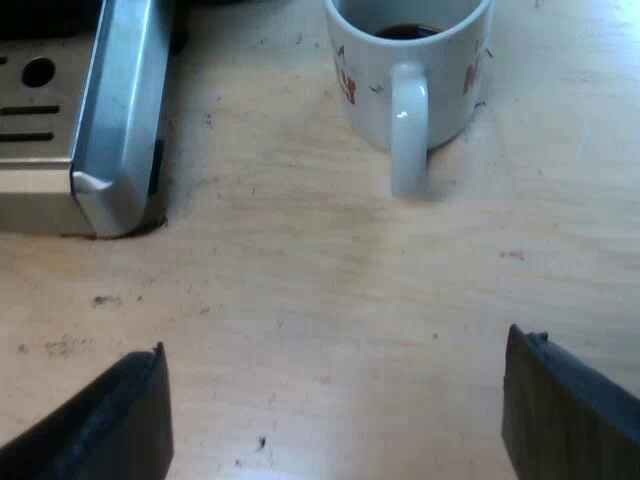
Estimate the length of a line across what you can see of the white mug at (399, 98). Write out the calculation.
Real span ≈ 7.4 cm
Opposite edges: (344, 98), (477, 98)
Span in pixels = 477 - 344 = 133 px
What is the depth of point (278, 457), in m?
0.31
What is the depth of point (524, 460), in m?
0.10
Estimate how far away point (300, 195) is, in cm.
35.7
